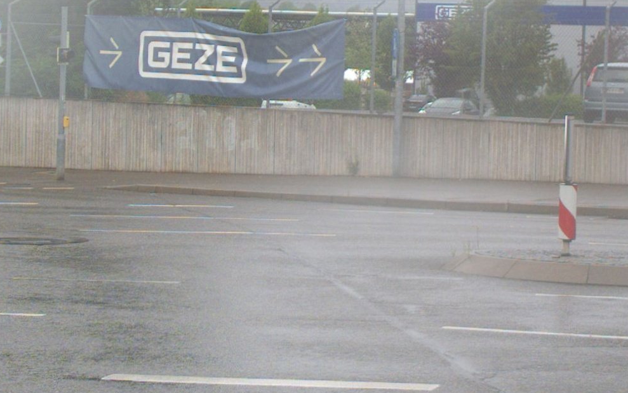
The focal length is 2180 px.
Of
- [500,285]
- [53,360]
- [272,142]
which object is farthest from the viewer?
[272,142]

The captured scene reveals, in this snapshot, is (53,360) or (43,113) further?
(43,113)

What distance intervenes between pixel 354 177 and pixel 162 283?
864 inches

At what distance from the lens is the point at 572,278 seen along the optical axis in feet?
62.3

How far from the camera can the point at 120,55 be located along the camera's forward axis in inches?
1764

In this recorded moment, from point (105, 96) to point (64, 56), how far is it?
13.7 ft

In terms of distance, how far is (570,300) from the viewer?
20.2m

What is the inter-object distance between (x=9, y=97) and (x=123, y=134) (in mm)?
5188

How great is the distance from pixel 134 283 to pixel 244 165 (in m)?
24.3

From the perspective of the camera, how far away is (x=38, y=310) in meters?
15.8

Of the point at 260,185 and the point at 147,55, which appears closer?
the point at 260,185

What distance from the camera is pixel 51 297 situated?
16723 mm

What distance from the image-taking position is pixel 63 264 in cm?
2020

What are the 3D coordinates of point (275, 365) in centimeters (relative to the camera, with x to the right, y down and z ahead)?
(-22, 95, 1246)

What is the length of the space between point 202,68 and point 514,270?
24430 mm

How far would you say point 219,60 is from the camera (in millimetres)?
42955

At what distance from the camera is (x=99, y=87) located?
160ft

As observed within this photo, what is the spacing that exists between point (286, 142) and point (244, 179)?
2.66 metres

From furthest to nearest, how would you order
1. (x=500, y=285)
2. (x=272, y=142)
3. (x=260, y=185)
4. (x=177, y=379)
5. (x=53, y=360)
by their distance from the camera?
(x=272, y=142) → (x=260, y=185) → (x=500, y=285) → (x=53, y=360) → (x=177, y=379)

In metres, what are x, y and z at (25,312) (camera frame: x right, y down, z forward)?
(-2.07, 0.83, 15.60)

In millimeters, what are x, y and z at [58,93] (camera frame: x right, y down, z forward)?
(-5655, -2273, 48046)

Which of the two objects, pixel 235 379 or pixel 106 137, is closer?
pixel 235 379

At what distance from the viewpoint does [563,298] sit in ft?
56.8
